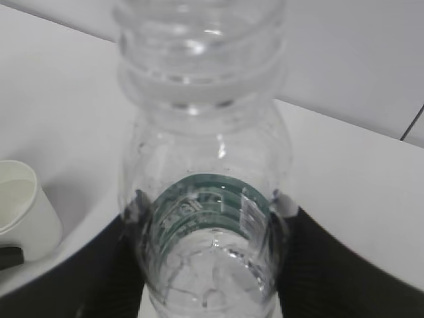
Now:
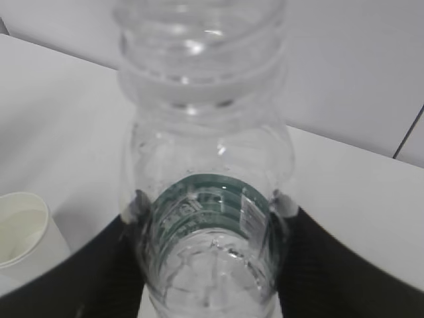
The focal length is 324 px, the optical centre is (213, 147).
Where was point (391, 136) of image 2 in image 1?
[399, 117]
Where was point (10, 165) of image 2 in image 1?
[0, 136]
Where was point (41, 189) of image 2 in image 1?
[32, 161]
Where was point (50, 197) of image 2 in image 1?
[42, 170]
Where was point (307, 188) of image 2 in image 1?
[309, 168]
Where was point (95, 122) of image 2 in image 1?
[90, 95]
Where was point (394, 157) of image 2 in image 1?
[402, 139]
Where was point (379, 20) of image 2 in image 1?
out of view
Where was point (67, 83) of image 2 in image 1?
[62, 53]
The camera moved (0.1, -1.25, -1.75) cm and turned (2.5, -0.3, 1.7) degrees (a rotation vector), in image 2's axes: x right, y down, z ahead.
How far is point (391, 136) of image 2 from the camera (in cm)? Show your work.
In image 1: (399, 117)
Lens distortion: small
Without the rotation = (399, 117) rotated by (-2.5, 0.3, -1.7) degrees = (400, 126)
Shift in y = 126 − 136 = -10 px
Pixels from centre = 126 − 147 = -21 px
Depth = (focal length × move down − pixels from centre × move ahead) / shift = (324 × (-1.25) − (-21) × (-1.75)) / (-10) = (-405 − 36.75) / (-10) = -441.75 / (-10) = 44.2 cm
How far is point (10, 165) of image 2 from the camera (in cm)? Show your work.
In image 1: (0, 136)
Lens distortion: small
Without the rotation = (0, 136) rotated by (-2.5, 0.3, -1.7) degrees = (2, 156)
Shift in y = 156 − 165 = -9 px, too small to triangulate
Depth ≈ 45.3 cm
